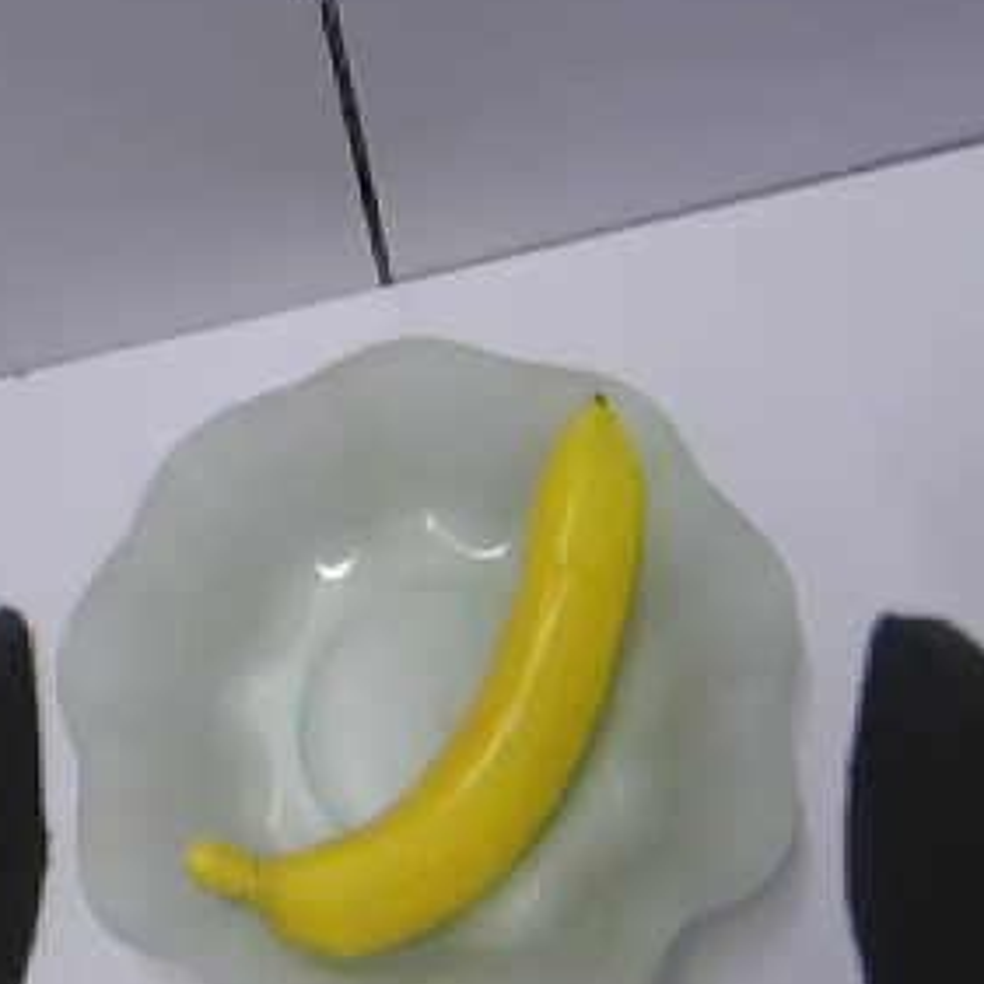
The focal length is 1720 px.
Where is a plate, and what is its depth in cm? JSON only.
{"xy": [698, 814], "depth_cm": 49.8}
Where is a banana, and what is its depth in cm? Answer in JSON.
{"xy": [488, 726], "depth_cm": 51.4}
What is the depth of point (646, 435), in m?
0.540
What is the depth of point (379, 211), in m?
0.598
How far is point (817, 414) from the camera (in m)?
0.591
